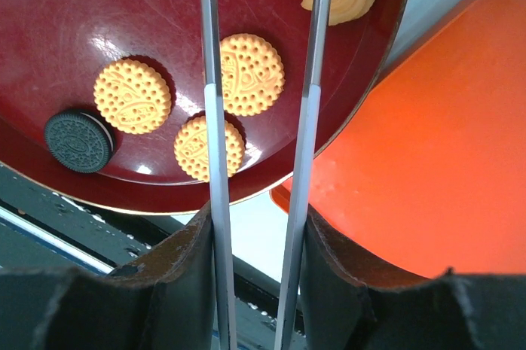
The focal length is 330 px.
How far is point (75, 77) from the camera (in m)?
0.211
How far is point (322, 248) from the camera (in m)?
0.089
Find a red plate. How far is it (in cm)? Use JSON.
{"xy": [28, 58], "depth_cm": 20.7}
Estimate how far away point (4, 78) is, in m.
0.215
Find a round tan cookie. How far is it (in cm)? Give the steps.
Pixel: (132, 94)
Endpoints: (100, 75), (165, 119)
Size in the image = √((165 − 100)² + (119 − 75)²) = 78 px
Physical size ≈ 4.7 cm
Depth = focal length × physical size / size in the image = 330 × 4.7 / 78 = 19.9 cm
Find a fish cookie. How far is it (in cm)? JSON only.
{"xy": [190, 146], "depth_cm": 21.9}
